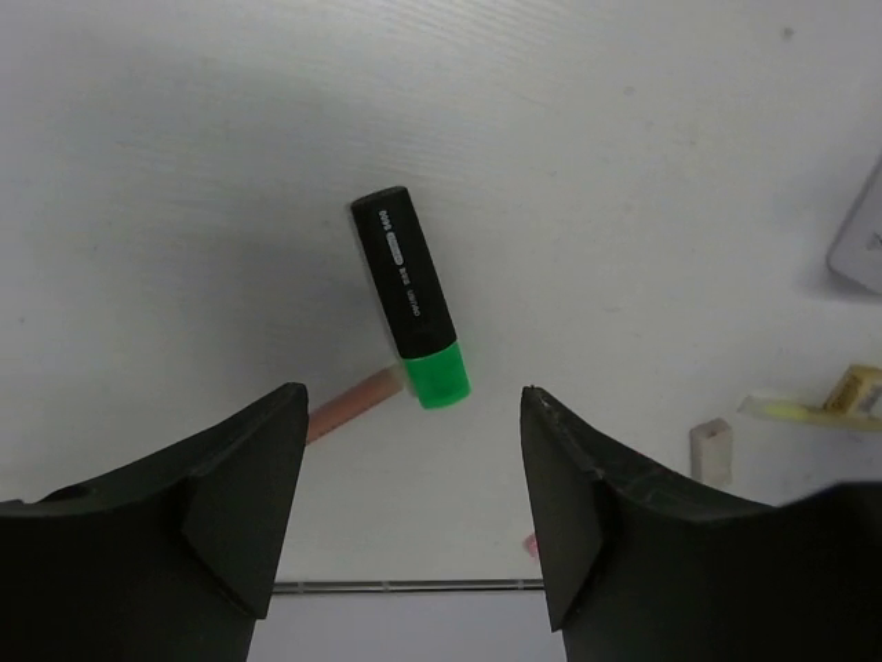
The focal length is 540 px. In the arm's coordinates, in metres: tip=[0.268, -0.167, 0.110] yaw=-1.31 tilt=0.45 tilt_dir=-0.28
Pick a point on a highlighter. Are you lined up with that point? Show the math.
Highlighter: at (408, 298)
Going straight down, the gripper lands at: (367, 273)
Error right in the image ≈ 0.016 m
Error up in the image ≈ -0.010 m
Image right, in the arm's axes = (cos(yaw), sin(yaw)) = (cos(-1.31), sin(-1.31)) = (0.258, -0.966)
Image up, in the arm's axes = (-sin(yaw), cos(yaw)) = (0.966, 0.258)
Move = error right × image right + error up × image up = 0.016 × (0.258, -0.966) + (-0.010) × (0.966, 0.258) = (-0.006, -0.018) m
Target = tip + move = (0.268, -0.167) + (-0.006, -0.018) = (0.262, -0.185) m
Length of the move = √((-0.006)² + (-0.018)²) = 0.019 m
Lined up (within 0.02 m)? 0.019 < 0.02, so yes
